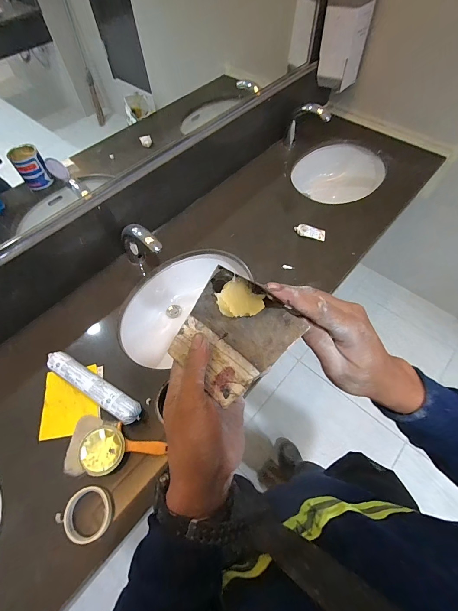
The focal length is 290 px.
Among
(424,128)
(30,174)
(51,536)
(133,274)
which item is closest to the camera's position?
(51,536)

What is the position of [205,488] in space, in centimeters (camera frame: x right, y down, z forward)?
(-2.0, 15.3, 24.2)

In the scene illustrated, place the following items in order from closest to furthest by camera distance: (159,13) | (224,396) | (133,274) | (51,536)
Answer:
(224,396) < (51,536) < (133,274) < (159,13)

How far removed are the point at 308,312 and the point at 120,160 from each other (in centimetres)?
123.8

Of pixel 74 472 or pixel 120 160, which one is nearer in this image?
pixel 74 472

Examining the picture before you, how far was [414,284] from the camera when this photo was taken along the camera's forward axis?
1917mm

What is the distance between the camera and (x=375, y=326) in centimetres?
171.4

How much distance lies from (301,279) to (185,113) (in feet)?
3.750

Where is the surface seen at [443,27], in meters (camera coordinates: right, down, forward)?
(0.729, -0.942, 0.980)

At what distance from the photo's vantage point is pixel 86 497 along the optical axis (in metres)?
0.609

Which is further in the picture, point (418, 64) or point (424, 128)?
point (424, 128)

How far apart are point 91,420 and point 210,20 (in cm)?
194.7

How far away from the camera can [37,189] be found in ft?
3.697

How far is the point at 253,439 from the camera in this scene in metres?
1.379

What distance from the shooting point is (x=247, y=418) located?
143.6cm

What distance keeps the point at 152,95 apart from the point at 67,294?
78.15 inches

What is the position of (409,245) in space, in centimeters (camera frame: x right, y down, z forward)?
(111.4, -37.2, 178.1)

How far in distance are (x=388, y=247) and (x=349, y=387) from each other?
190.2 cm

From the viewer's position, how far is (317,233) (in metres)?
0.950

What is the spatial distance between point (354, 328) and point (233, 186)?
3.173 feet

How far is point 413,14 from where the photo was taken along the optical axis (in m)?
1.011

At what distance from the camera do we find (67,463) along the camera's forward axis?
61.9cm

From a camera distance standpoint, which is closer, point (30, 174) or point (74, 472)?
point (74, 472)
